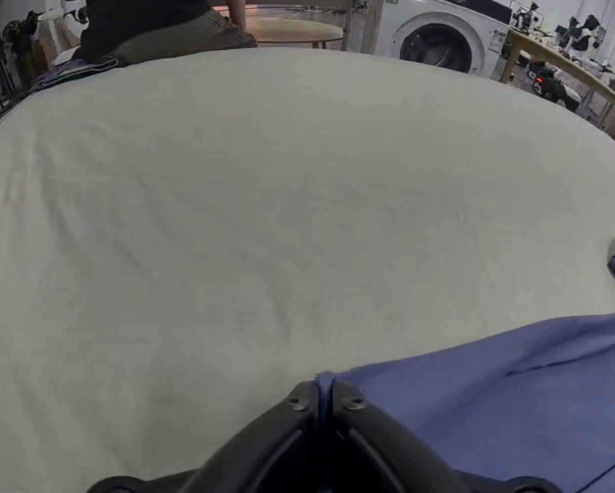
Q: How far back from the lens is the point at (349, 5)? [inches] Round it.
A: Roughly 41 inches from the viewpoint.
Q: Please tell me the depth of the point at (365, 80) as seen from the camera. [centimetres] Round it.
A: I'd say 50 centimetres.
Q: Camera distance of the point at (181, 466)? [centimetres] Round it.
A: It's roughly 13 centimetres from the lens.
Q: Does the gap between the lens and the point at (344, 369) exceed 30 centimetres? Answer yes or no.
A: no
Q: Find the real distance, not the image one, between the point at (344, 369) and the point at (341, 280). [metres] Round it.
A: About 0.07 metres.
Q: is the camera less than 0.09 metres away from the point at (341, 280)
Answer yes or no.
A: no
